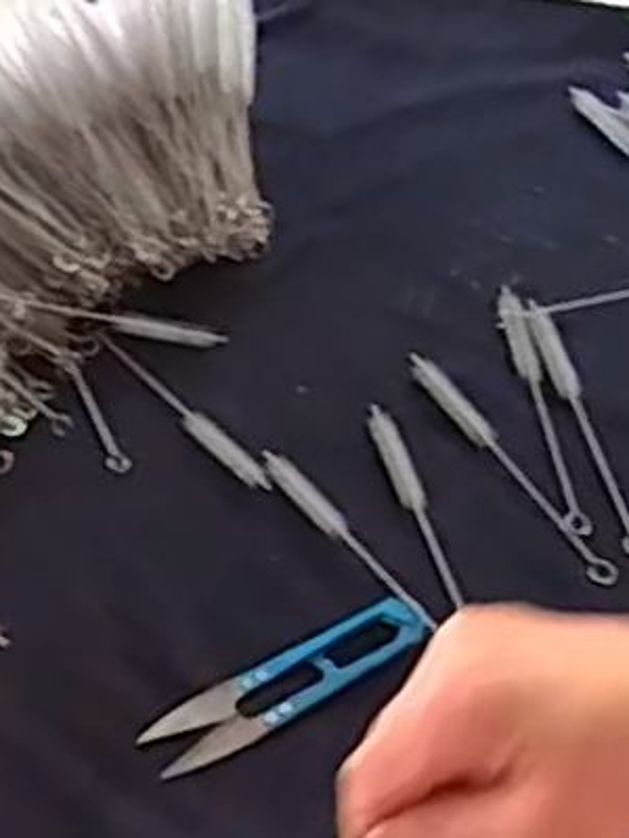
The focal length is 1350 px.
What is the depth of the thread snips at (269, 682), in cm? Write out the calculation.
Endpoints: (139, 745), (411, 608)
Physical size ≈ 12.2 cm
Apparent size = sqrt((411 - 139)^2 + (745 - 608)^2) = 305 px
Distance from the camera = focal length * physical size / apparent size = 1350 * 12.2 / 305 = 54.0 cm
